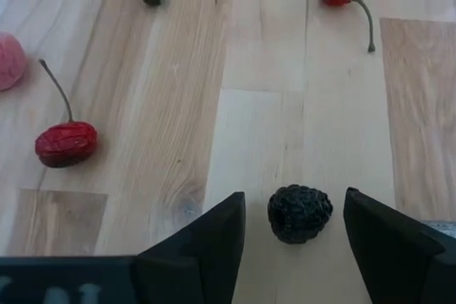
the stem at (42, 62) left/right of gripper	left
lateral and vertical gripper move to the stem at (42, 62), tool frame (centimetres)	13.1 left and 5.3 up
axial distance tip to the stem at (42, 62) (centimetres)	5.6
